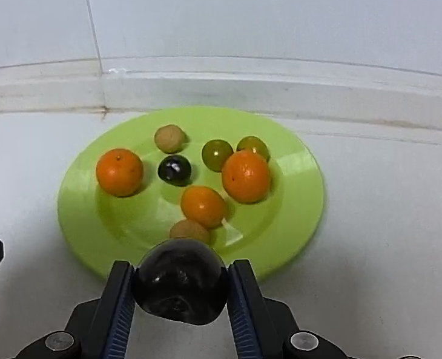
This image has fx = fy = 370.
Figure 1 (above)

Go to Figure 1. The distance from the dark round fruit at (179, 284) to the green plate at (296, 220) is 7.0 inches.
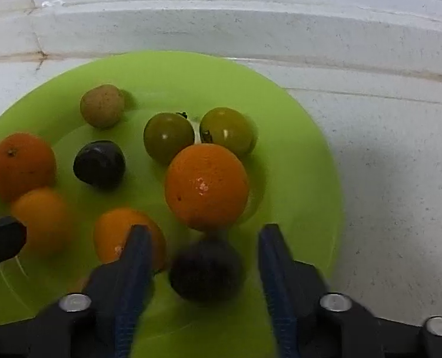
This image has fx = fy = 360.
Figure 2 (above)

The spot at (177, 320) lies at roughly 5.8 inches from the camera.
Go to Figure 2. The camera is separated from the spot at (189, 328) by 5.6 inches.
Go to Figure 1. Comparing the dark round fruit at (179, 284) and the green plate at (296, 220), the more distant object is the green plate.
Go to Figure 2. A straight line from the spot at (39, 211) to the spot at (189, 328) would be 3.3 inches long.
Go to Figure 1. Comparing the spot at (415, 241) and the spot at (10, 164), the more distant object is the spot at (10, 164).
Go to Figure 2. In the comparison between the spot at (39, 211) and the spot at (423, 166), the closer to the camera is the spot at (39, 211).
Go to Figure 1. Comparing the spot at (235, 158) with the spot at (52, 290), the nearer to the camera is the spot at (52, 290).
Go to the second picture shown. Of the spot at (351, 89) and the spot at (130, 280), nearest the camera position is the spot at (130, 280).
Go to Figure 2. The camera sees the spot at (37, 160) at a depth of 6.7 inches.
